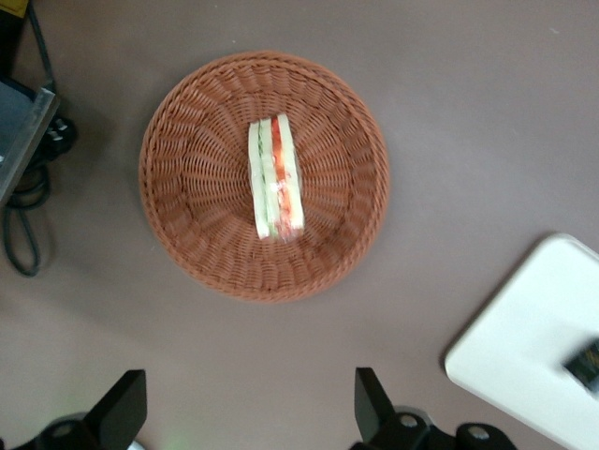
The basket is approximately 28.8 centimeters in width.
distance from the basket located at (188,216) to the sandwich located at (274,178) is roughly 15.7 centimeters
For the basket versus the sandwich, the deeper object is the basket.
